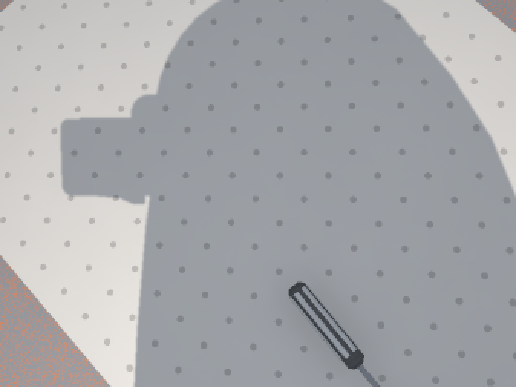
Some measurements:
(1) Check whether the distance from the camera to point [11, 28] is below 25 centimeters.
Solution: No
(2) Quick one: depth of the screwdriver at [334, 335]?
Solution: Depth: 34.0 centimeters.
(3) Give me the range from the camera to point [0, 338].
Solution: Estimated at 36.4 centimeters.
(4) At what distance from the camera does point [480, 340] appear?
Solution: The camera is 35.0 centimeters from point [480, 340].
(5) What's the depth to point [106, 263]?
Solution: Approximately 37.0 centimeters.
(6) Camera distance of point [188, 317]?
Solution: Somewhere near 36.0 centimeters.
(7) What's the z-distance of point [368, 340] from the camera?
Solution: Point [368, 340] sits about 35.3 centimeters away.
